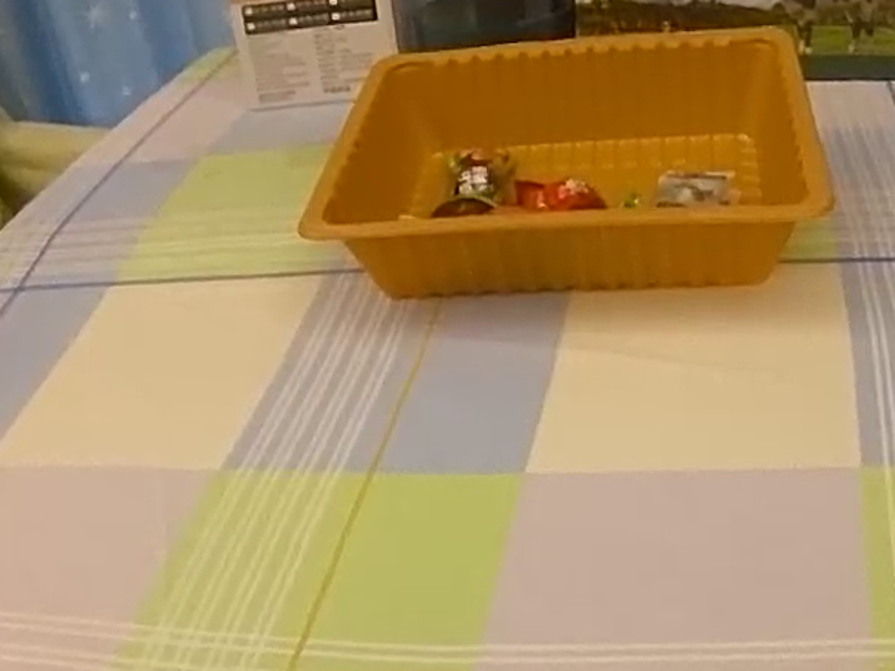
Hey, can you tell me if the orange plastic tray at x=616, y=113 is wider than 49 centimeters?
No
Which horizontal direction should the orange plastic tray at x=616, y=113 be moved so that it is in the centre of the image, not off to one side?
left
